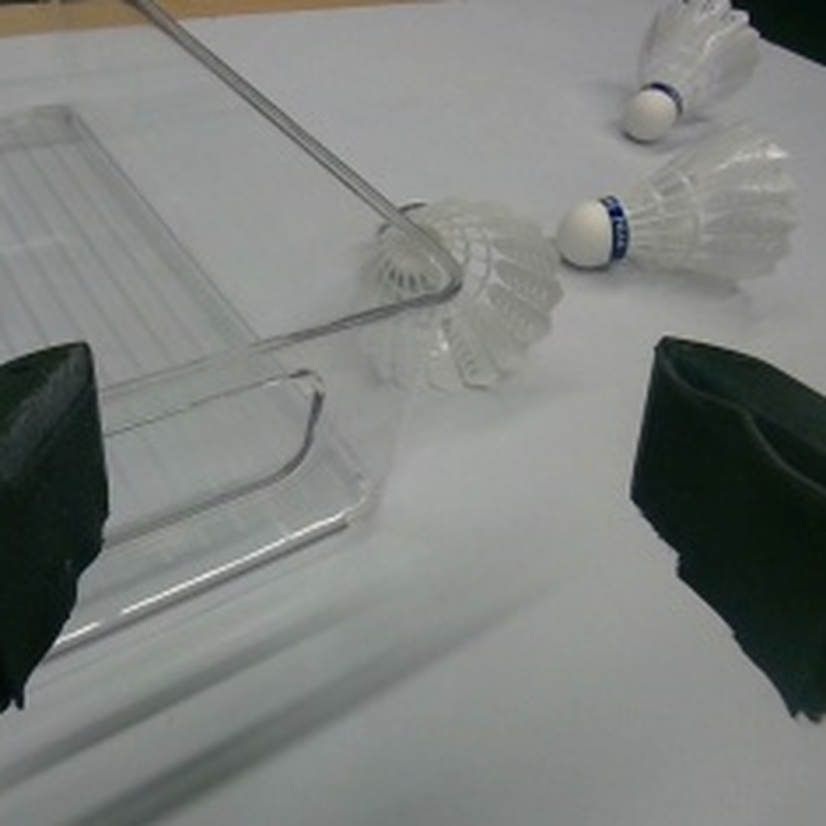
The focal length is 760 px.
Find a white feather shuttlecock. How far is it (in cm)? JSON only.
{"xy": [460, 341], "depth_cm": 26.2}
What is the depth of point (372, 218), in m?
0.179
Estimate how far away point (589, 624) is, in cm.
19.1
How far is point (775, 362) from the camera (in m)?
0.283
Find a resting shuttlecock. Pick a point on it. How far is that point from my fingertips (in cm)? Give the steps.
Where the fingertips would meet: pixel (388, 463), depth ≈ 11.2 cm
Resting shuttlecock: pixel (698, 61), depth ≈ 39.8 cm
Ahead = object depth - fingertip depth = 39.8 - 11.2 = 28.6 cm
Right of the fingertips ≈ 19.2 cm
Down from the fingertips ≈ -19.6 cm
Distance = √(ahead² + right² + down²) = √(28.6² + 19.2² + (-19.6)²) = 39.6 cm
